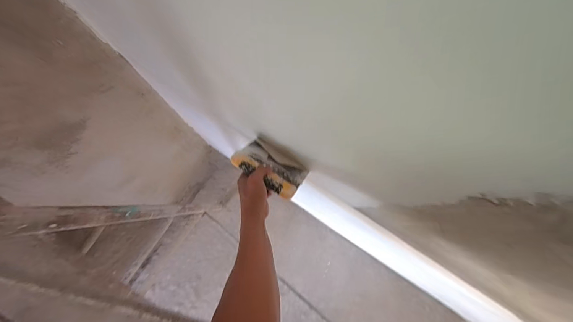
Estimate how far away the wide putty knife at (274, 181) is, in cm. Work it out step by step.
Edges: (236, 151), (296, 191)
True size across the line of sight ~ 15.4 cm
Size in pixels = sqrt((296 - 236)**2 + (191 - 151)**2) = 72 px
Focal length ~ 270 px
Distance = focal length * true size / size in pixels = 270 * 15.4 / 72 = 57.8 cm
